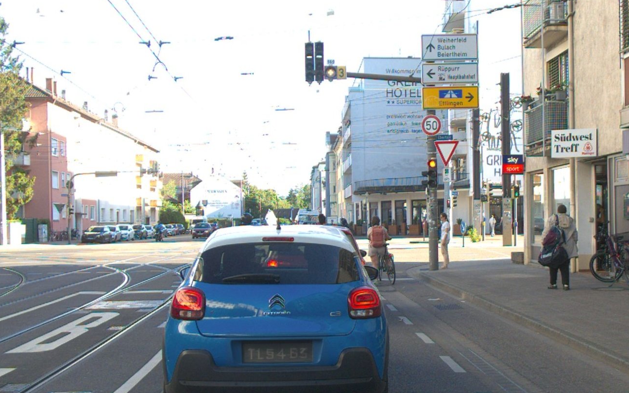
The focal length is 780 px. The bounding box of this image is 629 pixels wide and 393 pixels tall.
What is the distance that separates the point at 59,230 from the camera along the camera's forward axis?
72667mm

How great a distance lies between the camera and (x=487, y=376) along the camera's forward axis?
309 inches

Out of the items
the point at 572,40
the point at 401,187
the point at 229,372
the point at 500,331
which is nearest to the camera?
the point at 229,372

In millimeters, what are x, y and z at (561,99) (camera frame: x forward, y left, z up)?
(18881, -6022, 2246)

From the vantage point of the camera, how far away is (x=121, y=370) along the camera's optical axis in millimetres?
8380

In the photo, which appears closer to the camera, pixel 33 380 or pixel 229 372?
pixel 229 372

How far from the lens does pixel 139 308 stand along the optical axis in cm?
1398

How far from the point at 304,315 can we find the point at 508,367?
3.66 m

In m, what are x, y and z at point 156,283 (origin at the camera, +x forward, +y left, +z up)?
(19.65, 3.90, -2.05)

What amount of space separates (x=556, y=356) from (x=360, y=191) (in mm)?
63729

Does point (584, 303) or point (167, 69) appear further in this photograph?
point (167, 69)

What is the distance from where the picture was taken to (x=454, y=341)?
33.9 feet

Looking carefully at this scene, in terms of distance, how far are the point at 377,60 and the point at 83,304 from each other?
6171 centimetres

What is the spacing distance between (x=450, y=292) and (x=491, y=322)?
531 centimetres

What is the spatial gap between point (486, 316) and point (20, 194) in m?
62.9

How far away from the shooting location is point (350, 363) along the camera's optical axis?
18.0ft

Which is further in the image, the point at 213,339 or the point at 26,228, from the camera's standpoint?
the point at 26,228

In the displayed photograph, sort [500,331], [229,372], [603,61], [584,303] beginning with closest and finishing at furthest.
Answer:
[229,372] < [500,331] < [584,303] < [603,61]

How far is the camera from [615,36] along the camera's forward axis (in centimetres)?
1641

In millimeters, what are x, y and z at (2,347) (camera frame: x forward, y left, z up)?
(9997, 3881, -1795)

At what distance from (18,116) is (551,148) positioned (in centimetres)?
4998

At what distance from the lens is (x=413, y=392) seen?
7.12 meters

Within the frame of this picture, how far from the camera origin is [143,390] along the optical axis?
7280mm
